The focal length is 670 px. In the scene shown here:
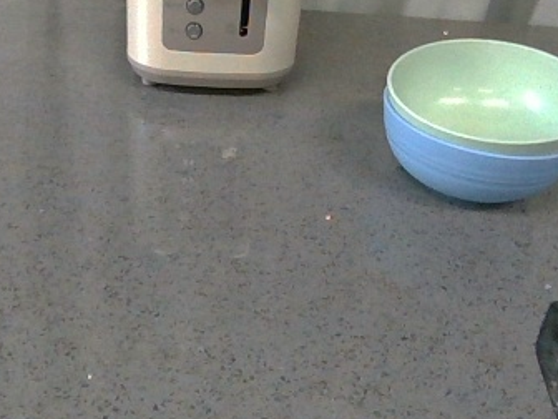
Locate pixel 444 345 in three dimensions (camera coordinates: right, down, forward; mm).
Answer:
(84, 70, 359)

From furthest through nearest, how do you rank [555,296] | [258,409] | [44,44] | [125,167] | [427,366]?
[44,44] > [125,167] > [555,296] > [427,366] > [258,409]

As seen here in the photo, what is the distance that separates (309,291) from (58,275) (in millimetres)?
143

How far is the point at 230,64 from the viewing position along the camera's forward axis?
0.549m

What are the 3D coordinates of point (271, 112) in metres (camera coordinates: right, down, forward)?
(-0.007, -0.082, 0.560)

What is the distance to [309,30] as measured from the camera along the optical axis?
735mm

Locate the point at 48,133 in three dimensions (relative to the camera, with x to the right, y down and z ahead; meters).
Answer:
(-0.179, -0.059, 0.496)

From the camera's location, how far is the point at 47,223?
0.404m

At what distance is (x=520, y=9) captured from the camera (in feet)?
2.702

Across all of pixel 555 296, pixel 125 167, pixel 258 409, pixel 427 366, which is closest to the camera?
pixel 258 409

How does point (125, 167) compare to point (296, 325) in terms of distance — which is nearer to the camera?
point (296, 325)

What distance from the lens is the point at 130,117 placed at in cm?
52.9

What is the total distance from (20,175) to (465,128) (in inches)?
13.06

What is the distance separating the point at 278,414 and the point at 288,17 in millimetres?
341

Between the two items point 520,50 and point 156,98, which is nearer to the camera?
point 520,50

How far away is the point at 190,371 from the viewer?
0.323 meters

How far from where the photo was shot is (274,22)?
53.5cm

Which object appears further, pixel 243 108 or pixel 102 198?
pixel 243 108

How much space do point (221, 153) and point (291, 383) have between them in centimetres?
21.6

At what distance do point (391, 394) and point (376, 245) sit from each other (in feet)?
0.382

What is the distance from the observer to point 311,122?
0.551 meters

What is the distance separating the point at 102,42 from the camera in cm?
65.8

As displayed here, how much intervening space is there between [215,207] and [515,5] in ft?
1.834
